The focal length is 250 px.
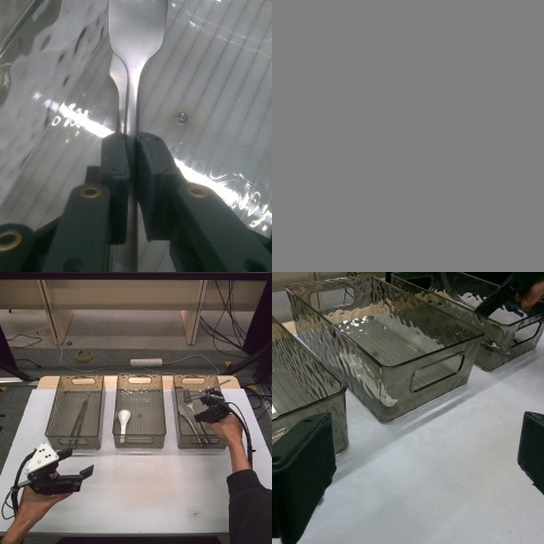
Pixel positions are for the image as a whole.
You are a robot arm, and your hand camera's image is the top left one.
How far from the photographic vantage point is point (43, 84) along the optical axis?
12.9 cm

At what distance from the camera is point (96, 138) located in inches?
6.29

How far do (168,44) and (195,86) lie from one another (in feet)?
0.122

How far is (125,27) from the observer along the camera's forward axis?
0.089m

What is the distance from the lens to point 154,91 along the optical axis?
0.171 meters

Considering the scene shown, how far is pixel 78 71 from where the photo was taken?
0.161 metres

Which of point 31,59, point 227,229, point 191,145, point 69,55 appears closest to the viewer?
point 227,229

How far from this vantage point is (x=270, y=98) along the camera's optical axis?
174 millimetres

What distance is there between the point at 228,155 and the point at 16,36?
13.6cm

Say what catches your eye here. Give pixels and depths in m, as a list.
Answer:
- metal fork (135, 34): 0.089 m

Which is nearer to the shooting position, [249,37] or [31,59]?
[31,59]

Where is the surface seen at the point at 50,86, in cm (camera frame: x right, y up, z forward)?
(-4.9, 2.8, 13.6)

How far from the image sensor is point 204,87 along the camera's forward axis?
0.173 m

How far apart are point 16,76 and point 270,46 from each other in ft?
0.560

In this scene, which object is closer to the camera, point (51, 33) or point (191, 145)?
point (51, 33)

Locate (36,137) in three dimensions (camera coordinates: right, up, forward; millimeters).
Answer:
(-63, -1, 151)

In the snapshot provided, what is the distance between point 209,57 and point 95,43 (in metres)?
0.080

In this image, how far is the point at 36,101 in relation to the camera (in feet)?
0.426
